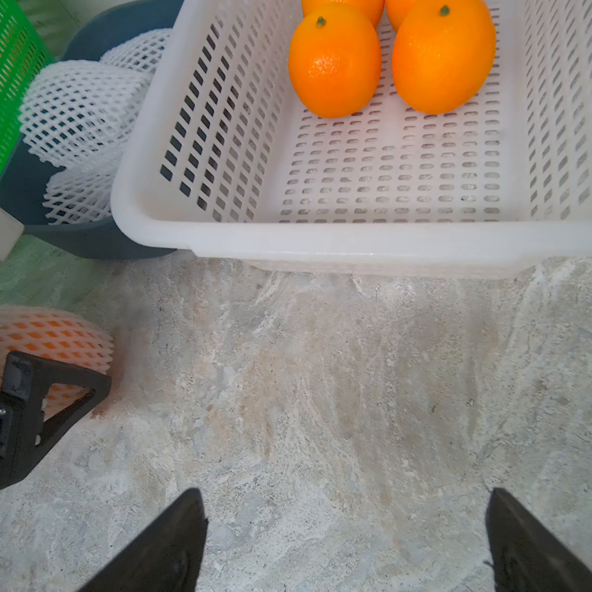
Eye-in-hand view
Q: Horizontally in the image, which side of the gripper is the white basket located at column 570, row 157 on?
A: right
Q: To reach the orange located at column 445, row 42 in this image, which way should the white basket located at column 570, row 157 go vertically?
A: up
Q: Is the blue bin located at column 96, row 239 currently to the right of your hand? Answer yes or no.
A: no
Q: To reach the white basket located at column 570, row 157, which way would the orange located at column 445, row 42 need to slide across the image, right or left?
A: right
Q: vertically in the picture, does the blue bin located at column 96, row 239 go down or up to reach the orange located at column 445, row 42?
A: up
